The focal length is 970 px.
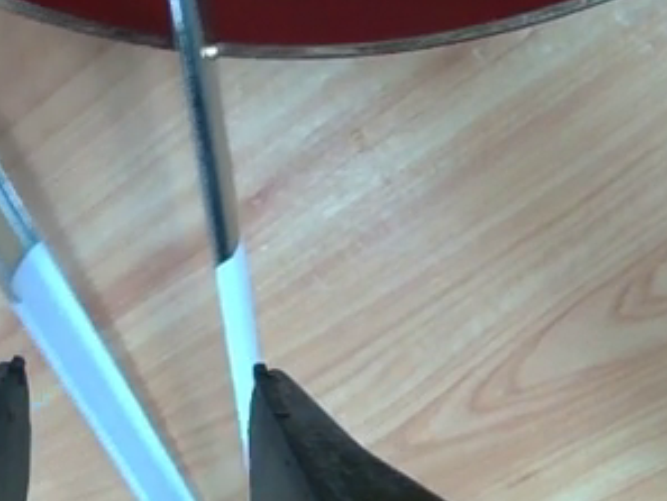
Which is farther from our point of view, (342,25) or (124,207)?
(124,207)

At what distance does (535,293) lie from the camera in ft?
0.824

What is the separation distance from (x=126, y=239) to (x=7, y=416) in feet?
0.377

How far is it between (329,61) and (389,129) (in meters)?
0.021

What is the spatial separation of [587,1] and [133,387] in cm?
14.1

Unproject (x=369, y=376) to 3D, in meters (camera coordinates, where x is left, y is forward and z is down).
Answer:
(-0.008, 0.257, 0.033)

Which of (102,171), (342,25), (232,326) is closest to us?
(342,25)

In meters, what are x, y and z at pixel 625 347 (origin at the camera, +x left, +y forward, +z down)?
(-0.072, 0.262, 0.025)

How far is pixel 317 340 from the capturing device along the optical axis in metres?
0.250

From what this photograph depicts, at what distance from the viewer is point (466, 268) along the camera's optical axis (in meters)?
0.245

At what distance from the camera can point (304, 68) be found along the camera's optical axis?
21.5 cm

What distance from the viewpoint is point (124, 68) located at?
0.209m

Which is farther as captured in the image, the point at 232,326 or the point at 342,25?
the point at 232,326

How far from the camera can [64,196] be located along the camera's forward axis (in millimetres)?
221

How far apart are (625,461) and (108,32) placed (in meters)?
0.186

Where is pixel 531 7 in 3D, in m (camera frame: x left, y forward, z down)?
(-0.035, 0.188, -0.044)

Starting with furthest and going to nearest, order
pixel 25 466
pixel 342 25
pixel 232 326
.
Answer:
pixel 232 326
pixel 342 25
pixel 25 466

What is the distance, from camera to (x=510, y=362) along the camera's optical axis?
0.261 m

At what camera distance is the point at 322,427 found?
0.117 m

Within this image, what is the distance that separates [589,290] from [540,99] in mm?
53

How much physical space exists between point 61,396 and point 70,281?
3.6 centimetres

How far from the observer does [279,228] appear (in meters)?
0.233
